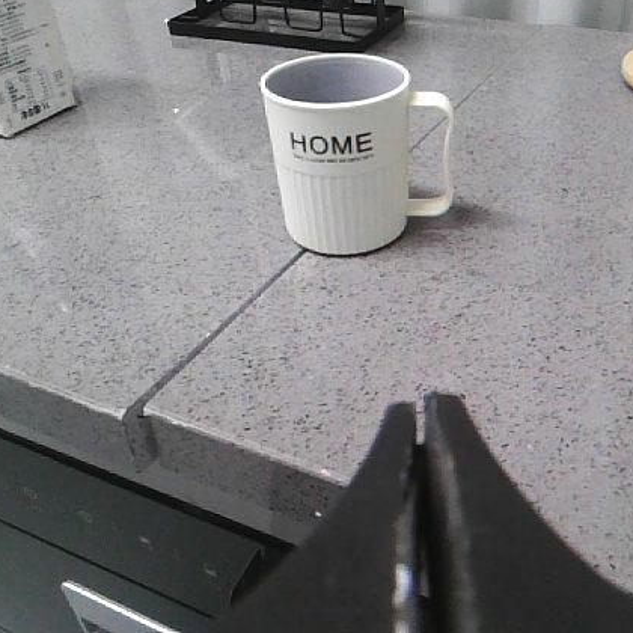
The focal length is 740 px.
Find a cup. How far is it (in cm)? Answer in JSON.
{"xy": [336, 106], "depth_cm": 38.3}
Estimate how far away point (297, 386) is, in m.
0.350
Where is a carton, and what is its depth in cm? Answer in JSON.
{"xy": [8, 79], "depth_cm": 56.5}
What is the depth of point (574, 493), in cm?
29.6
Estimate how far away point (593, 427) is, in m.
0.325
